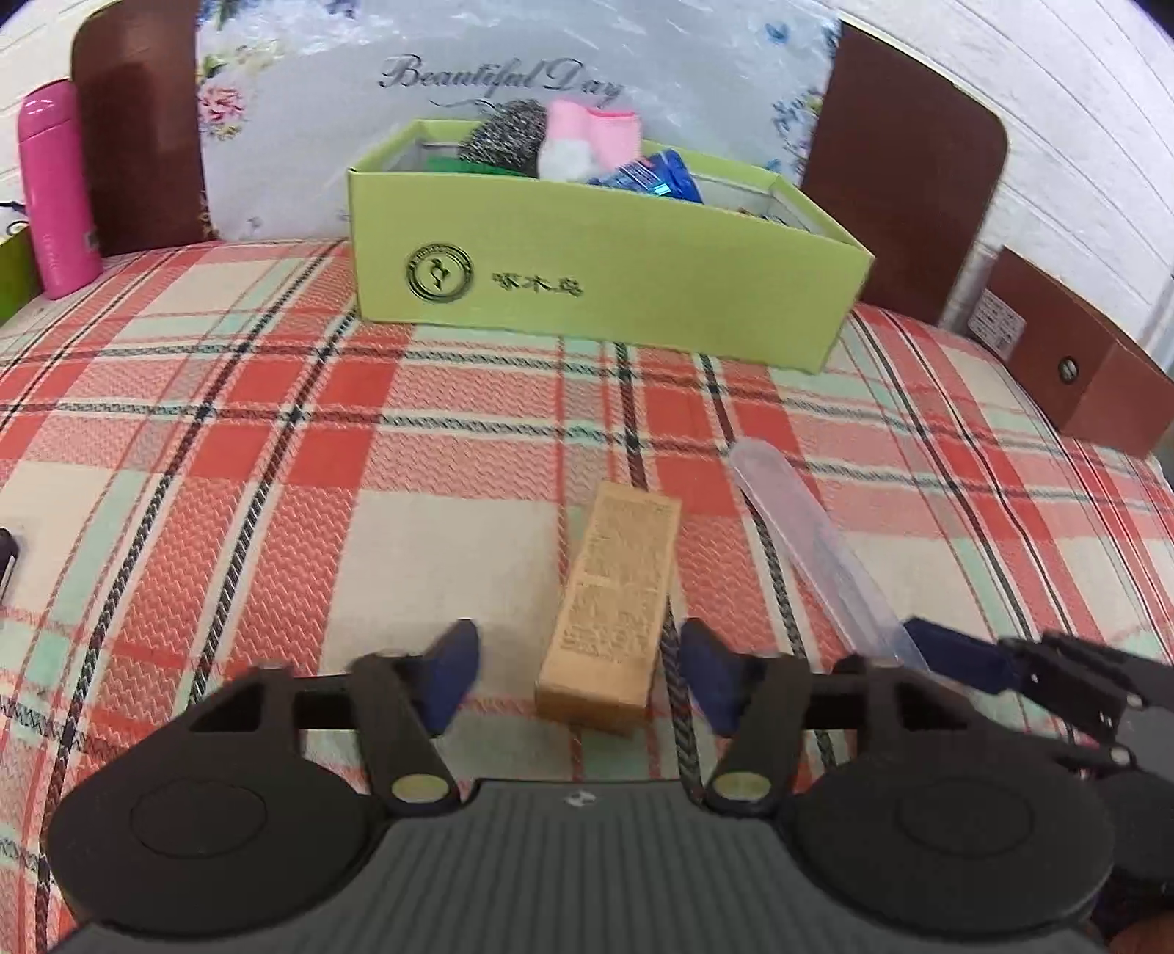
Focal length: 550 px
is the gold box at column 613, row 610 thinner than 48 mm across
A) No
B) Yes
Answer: B)
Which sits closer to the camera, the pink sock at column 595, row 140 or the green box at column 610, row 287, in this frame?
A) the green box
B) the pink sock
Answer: A)
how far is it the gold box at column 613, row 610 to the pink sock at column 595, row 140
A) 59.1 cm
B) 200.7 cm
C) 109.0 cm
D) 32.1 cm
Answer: D)
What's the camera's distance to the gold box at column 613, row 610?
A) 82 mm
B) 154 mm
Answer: B)
